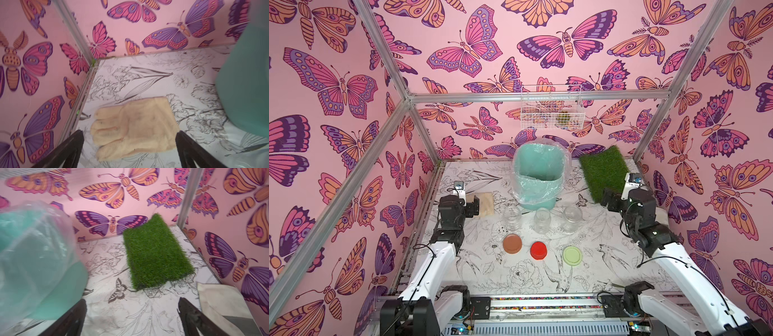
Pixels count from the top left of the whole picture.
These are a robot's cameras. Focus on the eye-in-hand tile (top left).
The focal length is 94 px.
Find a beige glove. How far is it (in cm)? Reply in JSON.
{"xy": [134, 128], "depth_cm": 26.4}
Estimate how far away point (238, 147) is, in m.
0.212
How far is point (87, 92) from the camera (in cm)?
39.5
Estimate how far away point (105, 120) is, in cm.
29.3
